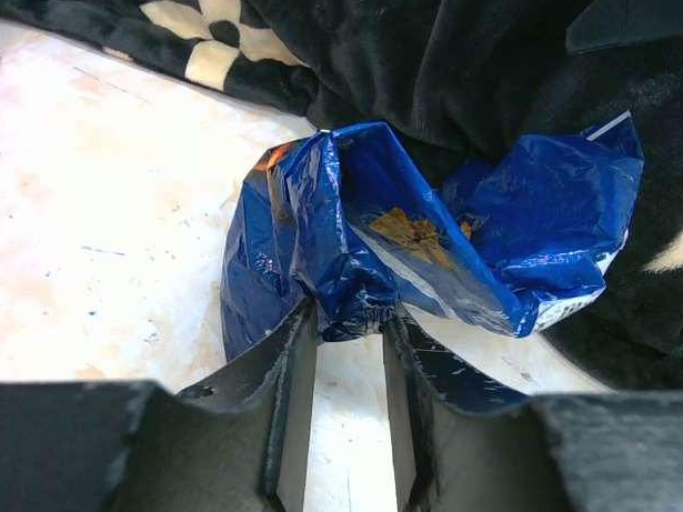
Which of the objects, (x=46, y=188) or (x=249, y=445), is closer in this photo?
(x=249, y=445)

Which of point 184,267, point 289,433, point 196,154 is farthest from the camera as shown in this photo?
point 196,154

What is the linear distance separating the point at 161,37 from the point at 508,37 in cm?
25.3

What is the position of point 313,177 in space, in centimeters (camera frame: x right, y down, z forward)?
(-0.8, -2.3, 12.8)

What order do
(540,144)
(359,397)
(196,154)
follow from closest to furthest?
(540,144) < (359,397) < (196,154)

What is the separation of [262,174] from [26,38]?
0.973ft

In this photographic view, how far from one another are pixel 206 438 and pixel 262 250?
0.426 ft

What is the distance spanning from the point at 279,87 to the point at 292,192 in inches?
8.22

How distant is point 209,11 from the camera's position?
308mm

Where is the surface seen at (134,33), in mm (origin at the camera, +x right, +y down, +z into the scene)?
(-157, -168, 327)

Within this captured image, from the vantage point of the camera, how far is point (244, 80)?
31.9cm

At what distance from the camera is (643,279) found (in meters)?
0.235

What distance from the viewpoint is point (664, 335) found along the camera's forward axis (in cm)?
25.0

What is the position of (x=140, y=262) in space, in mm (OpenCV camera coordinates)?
(-116, 4, 250)

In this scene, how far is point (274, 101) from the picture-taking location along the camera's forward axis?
32.5 centimetres

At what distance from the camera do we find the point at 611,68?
0.208 meters

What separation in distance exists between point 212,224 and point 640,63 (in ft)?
0.804

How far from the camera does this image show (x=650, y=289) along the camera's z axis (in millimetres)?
237

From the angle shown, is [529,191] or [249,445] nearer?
[249,445]

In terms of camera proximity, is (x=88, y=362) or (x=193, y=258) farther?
(x=193, y=258)

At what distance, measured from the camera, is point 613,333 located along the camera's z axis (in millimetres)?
269

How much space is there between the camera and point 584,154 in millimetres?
187
